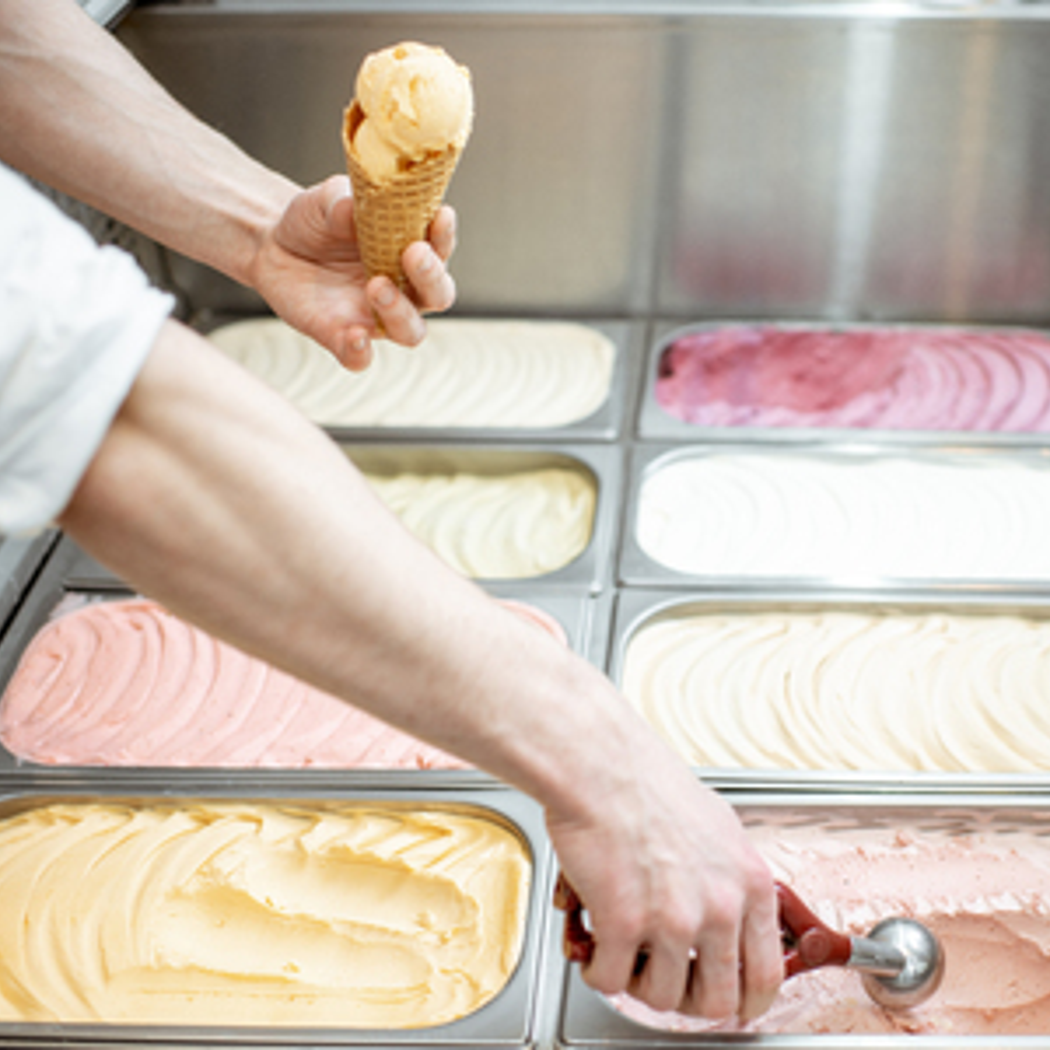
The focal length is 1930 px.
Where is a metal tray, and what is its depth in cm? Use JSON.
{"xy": [36, 775], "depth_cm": 102.7}
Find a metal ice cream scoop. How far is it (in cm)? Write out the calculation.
Position in the image: (817, 946)
Endpoints: (554, 904), (943, 964)
Apparent size = √((943 - 554)² + (964 - 904)²) = 394 px
Actual size ≈ 18.7 cm
Distance = focal length × actual size / apparent size = 1930 × 18.7 / 394 = 91.6 cm
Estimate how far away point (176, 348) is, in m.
0.680
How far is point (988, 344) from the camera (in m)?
1.395
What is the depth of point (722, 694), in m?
1.104
